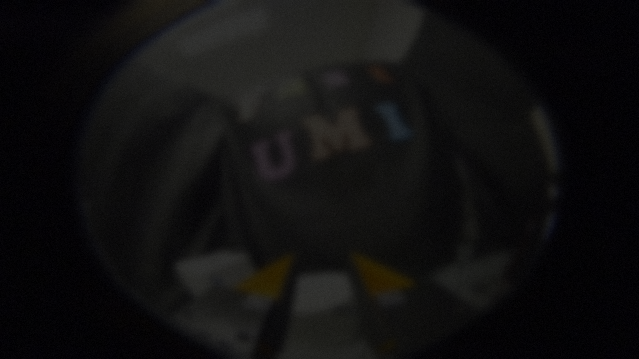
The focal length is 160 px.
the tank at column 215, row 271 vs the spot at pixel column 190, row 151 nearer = the tank at column 215, row 271
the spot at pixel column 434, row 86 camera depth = 30.9 in
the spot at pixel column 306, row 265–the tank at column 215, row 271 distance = 20.2 in
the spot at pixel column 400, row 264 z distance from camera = 27.3 in
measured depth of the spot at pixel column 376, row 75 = 37.2 in
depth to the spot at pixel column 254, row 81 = 44.0 in
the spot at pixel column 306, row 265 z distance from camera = 29.2 in
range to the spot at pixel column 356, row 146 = 33.5 in
